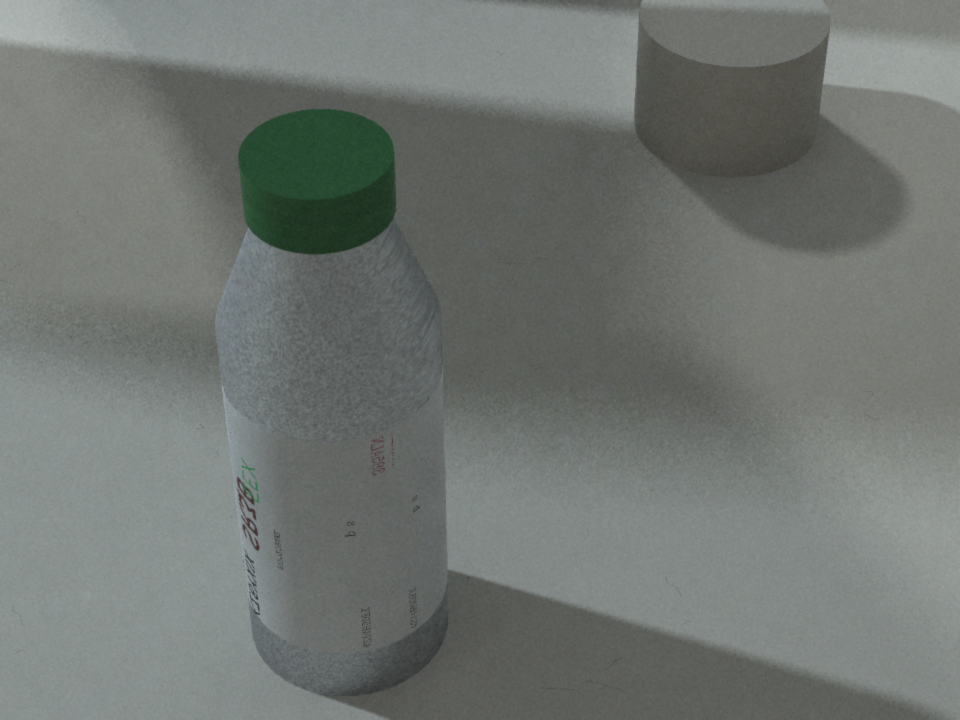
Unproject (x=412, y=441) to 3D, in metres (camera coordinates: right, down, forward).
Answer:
(-0.014, 0.017, 0.416)

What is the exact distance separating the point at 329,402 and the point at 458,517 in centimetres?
10.9

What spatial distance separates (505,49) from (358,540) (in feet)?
0.908

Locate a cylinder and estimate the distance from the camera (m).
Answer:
(730,82), 0.585 m

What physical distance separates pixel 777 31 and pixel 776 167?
0.135 ft

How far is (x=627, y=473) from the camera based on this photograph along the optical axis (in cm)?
51.2

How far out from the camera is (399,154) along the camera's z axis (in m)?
0.617

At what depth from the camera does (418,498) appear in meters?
0.428

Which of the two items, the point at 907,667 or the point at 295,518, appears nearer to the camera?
the point at 295,518

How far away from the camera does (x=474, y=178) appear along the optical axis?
23.91 inches

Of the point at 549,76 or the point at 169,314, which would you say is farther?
the point at 549,76

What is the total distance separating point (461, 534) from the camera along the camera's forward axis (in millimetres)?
496

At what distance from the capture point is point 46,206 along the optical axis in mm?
598

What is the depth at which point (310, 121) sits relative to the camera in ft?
1.295

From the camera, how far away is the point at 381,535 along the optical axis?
426mm

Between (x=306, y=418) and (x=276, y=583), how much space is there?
0.054 metres

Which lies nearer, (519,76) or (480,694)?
(480,694)

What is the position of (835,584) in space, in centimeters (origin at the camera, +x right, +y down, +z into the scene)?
(8.5, 5.4, 48.3)
